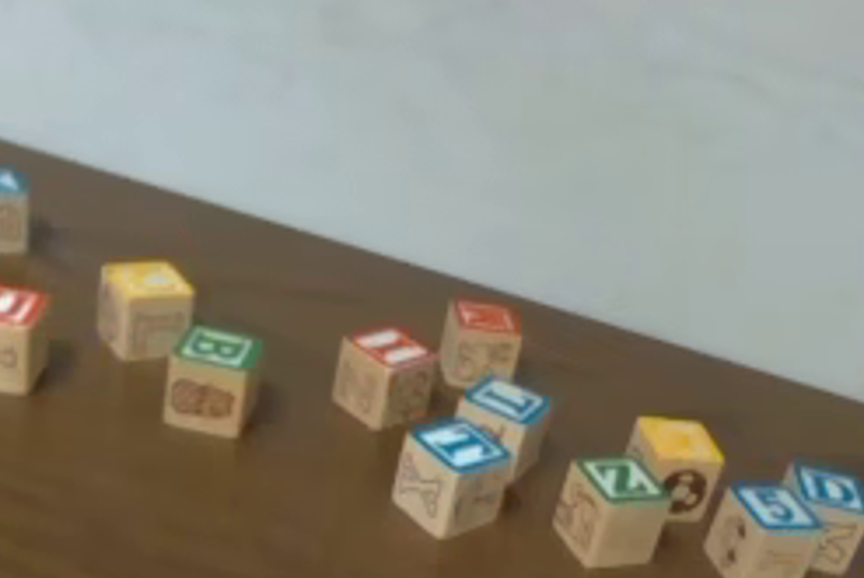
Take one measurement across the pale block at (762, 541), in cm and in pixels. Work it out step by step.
Real size ≈ 3.9 cm
Endpoints: (714, 517), (808, 564)
Size in pixels = √((808 − 714)² + (564 − 517)²) = 105 px
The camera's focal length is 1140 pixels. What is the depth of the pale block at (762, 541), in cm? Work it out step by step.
Depth = focal length × real size / size in pixels = 1140 × 3.9 / 105 = 42.3 cm
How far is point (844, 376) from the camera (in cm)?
61.3
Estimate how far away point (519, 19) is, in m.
0.560
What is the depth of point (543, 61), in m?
0.567
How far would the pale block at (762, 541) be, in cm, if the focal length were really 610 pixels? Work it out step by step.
Depth = focal length × real size / size in pixels = 610 × 3.9 / 105 = 22.7 cm
